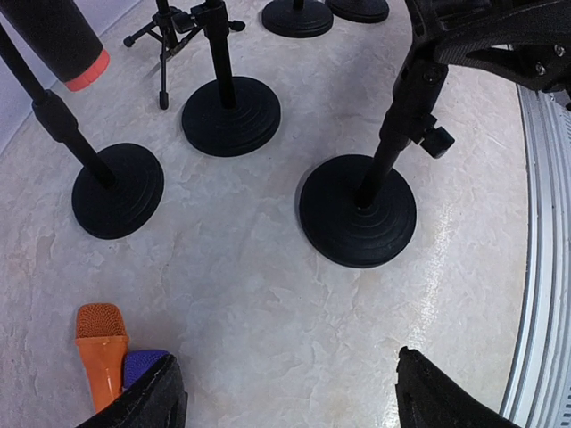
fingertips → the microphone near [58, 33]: 186 millimeters
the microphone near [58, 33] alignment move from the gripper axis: 117 millimeters to the left; 121 millimeters up
